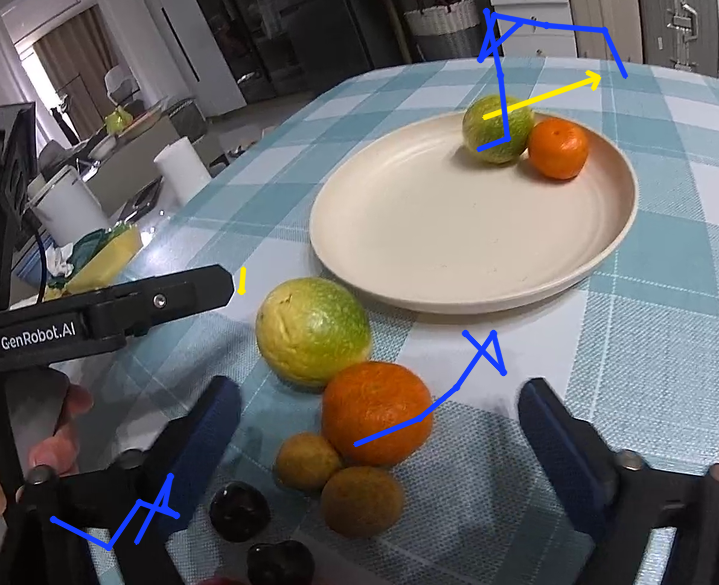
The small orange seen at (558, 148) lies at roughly 187 mm from the camera.
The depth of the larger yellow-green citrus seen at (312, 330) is 144 mm.
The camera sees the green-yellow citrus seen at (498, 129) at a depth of 209 mm.
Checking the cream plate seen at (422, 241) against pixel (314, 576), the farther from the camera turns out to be the cream plate seen at (422, 241).
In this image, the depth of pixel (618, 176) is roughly 168 mm.
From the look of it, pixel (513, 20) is 1163 mm from the camera.
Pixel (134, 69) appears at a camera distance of 2321 mm.
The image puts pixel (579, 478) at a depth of 65 mm.
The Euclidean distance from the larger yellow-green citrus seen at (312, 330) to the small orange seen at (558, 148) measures 176 mm.
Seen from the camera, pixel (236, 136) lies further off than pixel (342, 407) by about 2099 mm.
